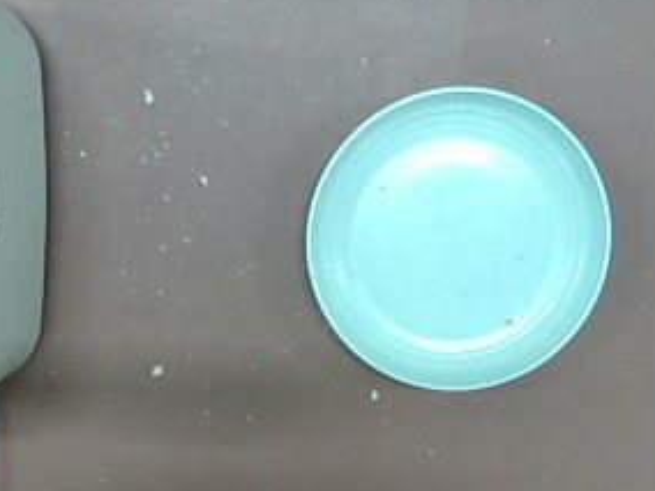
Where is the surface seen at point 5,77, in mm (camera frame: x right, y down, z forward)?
(-181, -94, 505)

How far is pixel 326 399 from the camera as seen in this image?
0.619 meters

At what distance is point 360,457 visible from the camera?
62.4cm

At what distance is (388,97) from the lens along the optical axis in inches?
23.74

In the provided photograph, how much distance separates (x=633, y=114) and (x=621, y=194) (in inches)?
2.10

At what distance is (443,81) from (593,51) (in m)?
0.100

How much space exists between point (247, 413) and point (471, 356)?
0.524ft

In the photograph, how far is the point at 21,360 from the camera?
1.919 ft

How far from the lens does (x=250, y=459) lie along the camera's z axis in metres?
0.622

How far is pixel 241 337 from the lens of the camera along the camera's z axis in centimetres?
61.4

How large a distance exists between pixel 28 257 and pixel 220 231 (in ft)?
0.419

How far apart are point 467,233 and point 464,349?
78mm

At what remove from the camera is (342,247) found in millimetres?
602

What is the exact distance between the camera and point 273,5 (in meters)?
0.595

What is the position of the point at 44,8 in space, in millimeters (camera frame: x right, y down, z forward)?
(-185, -154, 590)

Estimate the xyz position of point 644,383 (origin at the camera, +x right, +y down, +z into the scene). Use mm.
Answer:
(221, 98, 627)

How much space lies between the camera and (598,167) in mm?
612

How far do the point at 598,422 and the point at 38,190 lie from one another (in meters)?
0.412
